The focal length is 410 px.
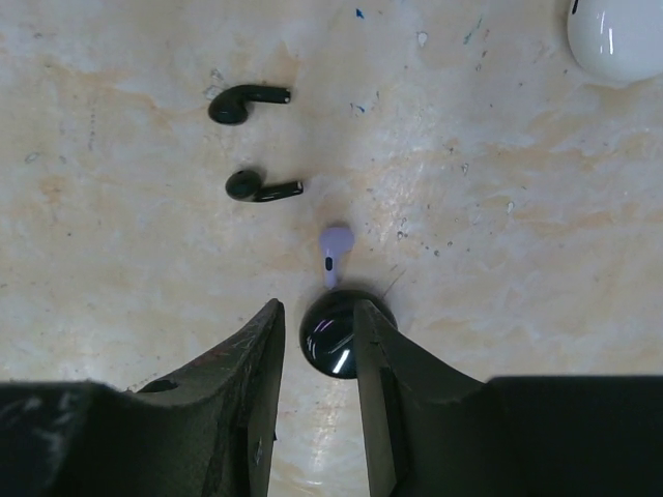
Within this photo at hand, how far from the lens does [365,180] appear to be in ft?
0.592

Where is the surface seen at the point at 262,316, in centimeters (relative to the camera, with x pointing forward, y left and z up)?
(12.3, 2.1, -2.0)

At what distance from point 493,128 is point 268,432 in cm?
14.7

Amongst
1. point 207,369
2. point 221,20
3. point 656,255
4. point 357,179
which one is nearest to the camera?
point 207,369

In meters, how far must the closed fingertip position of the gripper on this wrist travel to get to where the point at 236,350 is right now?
0.058

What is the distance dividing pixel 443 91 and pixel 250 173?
0.284ft

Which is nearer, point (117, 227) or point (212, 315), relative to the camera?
point (117, 227)

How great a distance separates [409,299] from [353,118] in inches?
3.73

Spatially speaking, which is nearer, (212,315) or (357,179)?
(357,179)

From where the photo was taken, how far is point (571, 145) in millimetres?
176

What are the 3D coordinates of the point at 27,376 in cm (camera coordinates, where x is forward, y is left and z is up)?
(22.6, 17.1, -7.0)

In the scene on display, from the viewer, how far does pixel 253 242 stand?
193 millimetres

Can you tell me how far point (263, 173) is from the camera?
17.8 centimetres

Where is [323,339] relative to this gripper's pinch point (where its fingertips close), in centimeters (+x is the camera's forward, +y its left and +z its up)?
(4.8, 0.0, -2.2)

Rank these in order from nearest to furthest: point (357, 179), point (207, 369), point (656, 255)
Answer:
point (207, 369), point (357, 179), point (656, 255)

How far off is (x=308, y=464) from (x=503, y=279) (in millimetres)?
173

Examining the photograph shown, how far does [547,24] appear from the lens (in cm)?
15.5

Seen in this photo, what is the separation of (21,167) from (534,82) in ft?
0.721

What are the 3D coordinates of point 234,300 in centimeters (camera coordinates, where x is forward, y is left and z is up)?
(20.7, 4.9, -2.5)

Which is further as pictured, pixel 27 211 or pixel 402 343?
pixel 27 211

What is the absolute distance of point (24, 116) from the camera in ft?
0.541

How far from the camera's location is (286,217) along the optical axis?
7.38 inches

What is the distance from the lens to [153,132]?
0.169 meters

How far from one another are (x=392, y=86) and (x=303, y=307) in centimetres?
11.3

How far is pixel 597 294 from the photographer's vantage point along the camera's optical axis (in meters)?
0.211

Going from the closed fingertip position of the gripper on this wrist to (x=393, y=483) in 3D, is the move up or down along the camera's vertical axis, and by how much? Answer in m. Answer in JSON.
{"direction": "down", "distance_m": 0.021}

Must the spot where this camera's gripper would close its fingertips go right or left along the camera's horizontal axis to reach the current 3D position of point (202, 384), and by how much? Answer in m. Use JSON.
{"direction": "left", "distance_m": 0.020}
